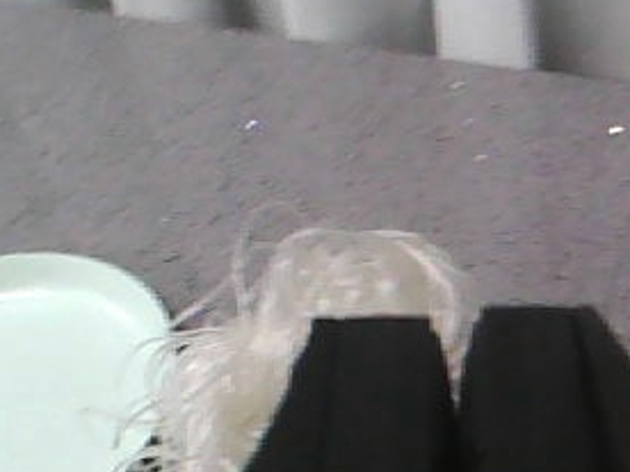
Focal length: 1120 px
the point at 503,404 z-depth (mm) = 95
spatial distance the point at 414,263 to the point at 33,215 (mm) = 300
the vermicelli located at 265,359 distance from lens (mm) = 417
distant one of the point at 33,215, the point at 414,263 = point at 33,215
